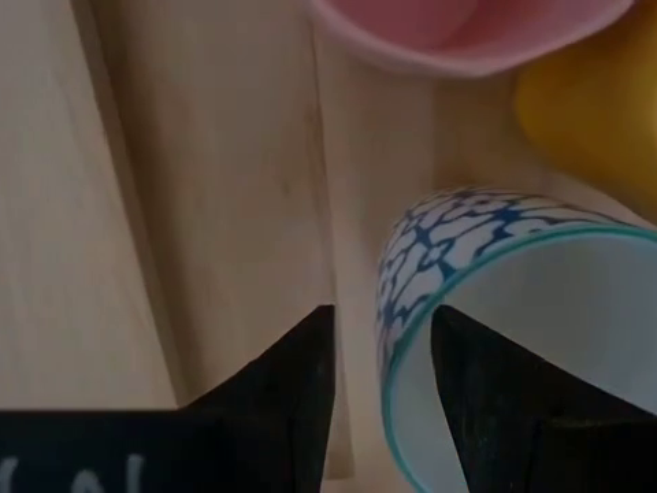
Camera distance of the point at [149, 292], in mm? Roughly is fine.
Estimated at 181 mm.
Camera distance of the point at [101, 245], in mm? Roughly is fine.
Estimated at 165 mm.
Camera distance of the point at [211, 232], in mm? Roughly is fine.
Estimated at 201 mm.
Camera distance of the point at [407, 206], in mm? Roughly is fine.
Estimated at 196 mm.
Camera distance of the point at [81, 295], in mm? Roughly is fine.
Estimated at 171 mm.
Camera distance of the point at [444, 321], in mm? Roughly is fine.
Estimated at 94 mm.
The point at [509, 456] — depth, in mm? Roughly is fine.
Around 66 mm.
